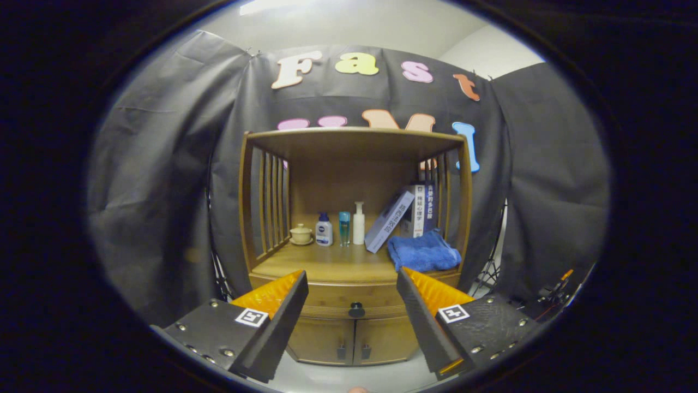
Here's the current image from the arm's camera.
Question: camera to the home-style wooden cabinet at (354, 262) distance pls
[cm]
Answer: I'd estimate 49.4 centimetres.

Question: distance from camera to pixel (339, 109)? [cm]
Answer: That's 73.3 centimetres.

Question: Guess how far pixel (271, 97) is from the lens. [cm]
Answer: The camera is 70.9 centimetres from pixel (271, 97).

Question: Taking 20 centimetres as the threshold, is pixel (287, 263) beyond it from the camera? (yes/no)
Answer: Yes

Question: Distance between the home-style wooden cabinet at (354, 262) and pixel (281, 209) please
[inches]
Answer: roughly 13.3 inches

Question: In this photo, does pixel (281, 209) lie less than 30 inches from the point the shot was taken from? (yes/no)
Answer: Yes

